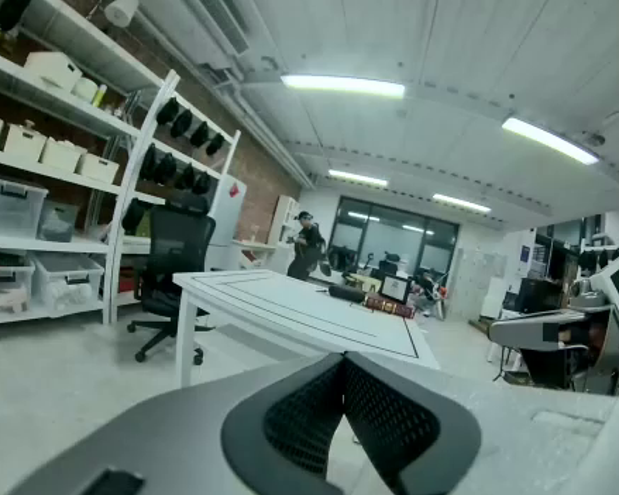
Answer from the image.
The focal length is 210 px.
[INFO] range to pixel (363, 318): 2.3ft
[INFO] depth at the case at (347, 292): 3.0ft
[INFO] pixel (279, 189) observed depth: 16.4ft
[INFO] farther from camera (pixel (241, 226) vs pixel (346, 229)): Pixel (346, 229)
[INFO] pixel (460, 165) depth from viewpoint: 9.6ft
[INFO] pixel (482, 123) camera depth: 5.9ft
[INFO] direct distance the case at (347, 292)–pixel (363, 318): 0.7ft
